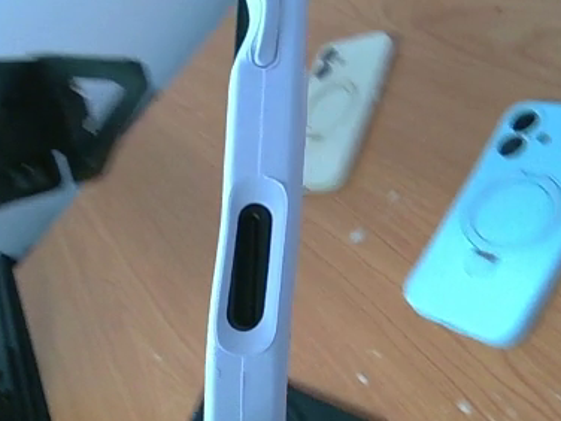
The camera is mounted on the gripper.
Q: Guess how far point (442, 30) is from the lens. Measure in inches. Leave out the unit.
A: 19.4
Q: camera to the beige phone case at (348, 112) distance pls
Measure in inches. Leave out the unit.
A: 19.2
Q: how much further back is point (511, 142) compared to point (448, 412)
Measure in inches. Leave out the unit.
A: 2.3
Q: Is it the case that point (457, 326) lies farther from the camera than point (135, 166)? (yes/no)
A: No.
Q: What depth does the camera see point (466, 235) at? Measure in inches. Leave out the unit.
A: 14.2
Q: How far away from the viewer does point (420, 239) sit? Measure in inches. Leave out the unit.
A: 15.6
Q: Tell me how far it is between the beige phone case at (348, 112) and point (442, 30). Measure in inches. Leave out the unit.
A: 3.9
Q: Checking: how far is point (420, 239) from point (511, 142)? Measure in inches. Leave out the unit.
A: 3.2
